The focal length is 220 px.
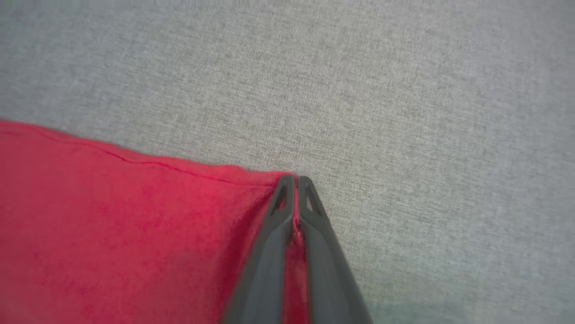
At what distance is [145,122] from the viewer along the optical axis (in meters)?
0.102

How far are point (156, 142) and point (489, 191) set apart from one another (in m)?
0.161

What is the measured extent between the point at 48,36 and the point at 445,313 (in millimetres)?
241

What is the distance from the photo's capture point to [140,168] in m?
0.094

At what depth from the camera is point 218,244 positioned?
3.55 inches

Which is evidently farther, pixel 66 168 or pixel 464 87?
pixel 464 87

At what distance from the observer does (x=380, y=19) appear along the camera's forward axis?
0.393 feet

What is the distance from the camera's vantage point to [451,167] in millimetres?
105

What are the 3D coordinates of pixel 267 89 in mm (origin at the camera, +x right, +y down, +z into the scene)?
(-10, -35, 108)

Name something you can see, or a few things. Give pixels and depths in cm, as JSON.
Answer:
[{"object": "garment", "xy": [135, 225], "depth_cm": 9.0}]

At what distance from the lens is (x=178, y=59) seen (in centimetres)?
10.9

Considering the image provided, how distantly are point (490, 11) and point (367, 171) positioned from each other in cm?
13.3

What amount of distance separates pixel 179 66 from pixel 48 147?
0.069 meters

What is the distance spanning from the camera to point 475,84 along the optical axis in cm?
11.4

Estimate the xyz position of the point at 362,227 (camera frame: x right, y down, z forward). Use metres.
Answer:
(0.034, 0.030, 0.099)

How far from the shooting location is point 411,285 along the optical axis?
9.6 cm
